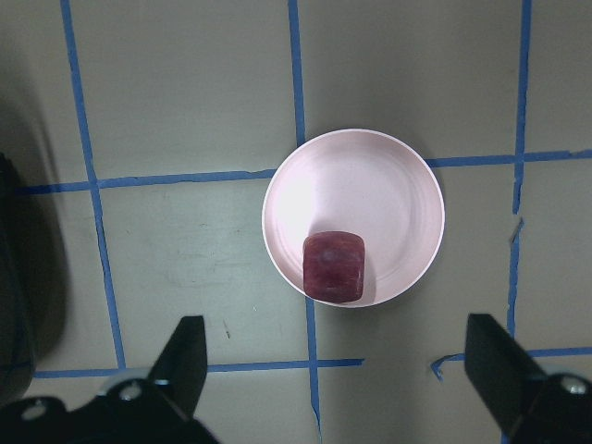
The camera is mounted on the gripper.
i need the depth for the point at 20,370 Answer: ~472 millimetres
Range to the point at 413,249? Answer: ~489 millimetres
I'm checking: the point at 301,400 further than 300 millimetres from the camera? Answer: Yes
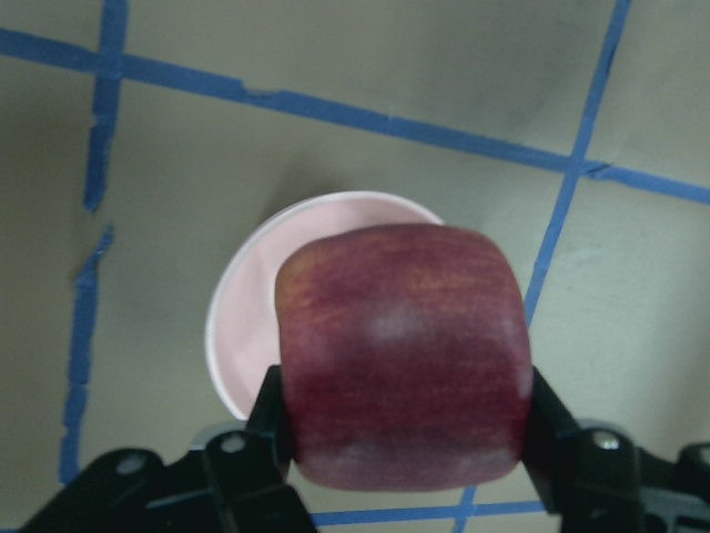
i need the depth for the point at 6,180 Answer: ~215 millimetres
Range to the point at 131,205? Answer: ~233 millimetres
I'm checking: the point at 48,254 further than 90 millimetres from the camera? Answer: Yes
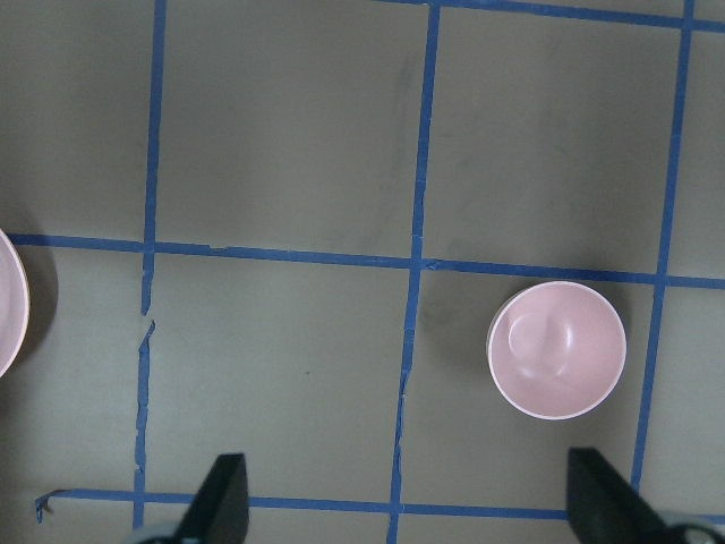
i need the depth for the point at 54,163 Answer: ~462 millimetres
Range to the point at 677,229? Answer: ~494 millimetres
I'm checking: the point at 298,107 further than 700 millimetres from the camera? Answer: No
